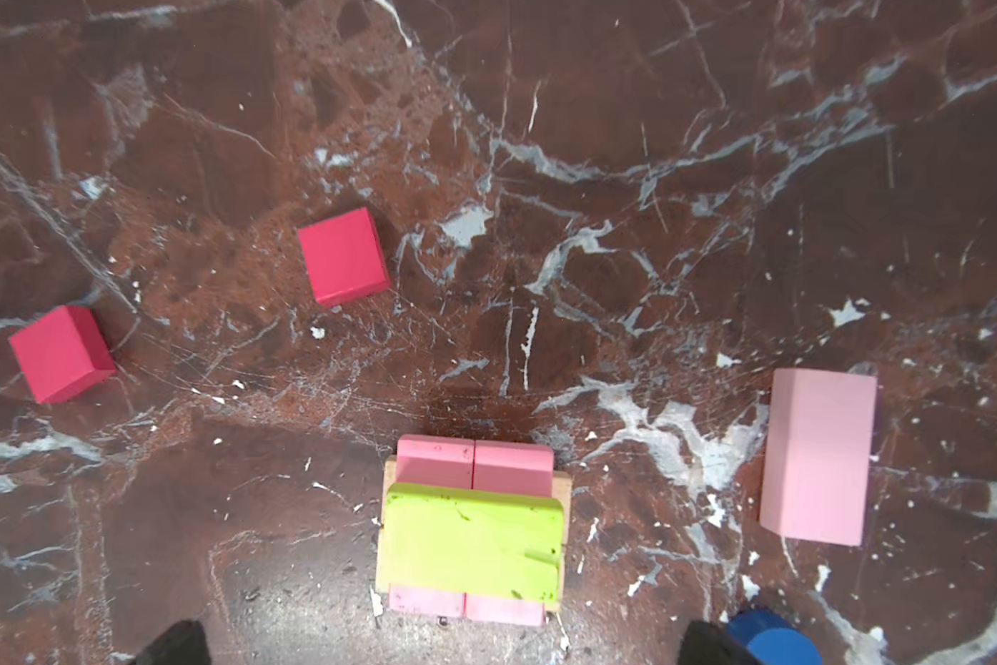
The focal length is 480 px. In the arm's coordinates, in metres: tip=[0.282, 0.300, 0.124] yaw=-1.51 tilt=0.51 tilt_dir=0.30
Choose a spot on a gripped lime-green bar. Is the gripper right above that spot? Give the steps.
Gripped lime-green bar: at (472, 542)
Where the gripper would land: (461, 532)
Gap right in the image ≈ 0.004 m
Gap up in the image ≈ -0.003 m
Image right, in the arm's axes = (cos(yaw), sin(yaw)) = (cos(-1.51), sin(-1.51)) = (0.061, -0.998)
Image up, in the arm's axes = (-sin(yaw), cos(yaw)) = (0.998, 0.061)
Move = gap right × image right + gap up × image up = 0.004 × (0.061, -0.998) + (-0.003) × (0.998, 0.061) = (-0.003, -0.004) m
Target = tip + move = (0.282, 0.300) + (-0.003, -0.004) = (0.279, 0.296) m
Length of the move = √((-0.003)² + (-0.004)²) = 0.005 m
Lined up (within 0.02 m)? 0.005 < 0.02, so yes
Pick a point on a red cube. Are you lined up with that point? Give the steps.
Red cube: at (63, 352)
Where the gripper would land: (461, 532)
Gap right in the image ≈ -0.174 m
Gap up in the image ≈ 0.062 m
Image right, in the arm's axes = (cos(yaw), sin(yaw)) = (cos(-1.51), sin(-1.51)) = (0.061, -0.998)
Image up, in the arm's axes = (-sin(yaw), cos(yaw)) = (0.998, 0.061)
Move = gap right × image right + gap up × image up = -0.174 × (0.061, -0.998) + 0.062 × (0.998, 0.061) = (0.051, 0.177) m
Target = tip + move = (0.282, 0.300) + (0.051, 0.177) = (0.333, 0.477) m
Length of the move = √(0.051² + 0.177²) = 0.184 m
Lined up (within 0.02 m)? 0.184 ≥ 0.02, so no
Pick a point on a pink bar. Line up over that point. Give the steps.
Pink bar: at (820, 402)
Where the gripper would land: (461, 532)
Gap right in the image ≈ 0.134 m
Gap up in the image ≈ 0.040 m
Image right, in the arm's axes = (cos(yaw), sin(yaw)) = (cos(-1.51), sin(-1.51)) = (0.061, -0.998)
Image up, in the arm's axes = (-sin(yaw), cos(yaw)) = (0.998, 0.061)
Move = gap right × image right + gap up × image up = 0.134 × (0.061, -0.998) + 0.040 × (0.998, 0.061) = (0.048, -0.131) m
Target = tip + move = (0.282, 0.300) + (0.048, -0.131) = (0.330, 0.169) m
Length of the move = √(0.048² + (-0.131)²) = 0.140 m
Lined up already (within 0.02 m)? 0.140 ≥ 0.02, so no
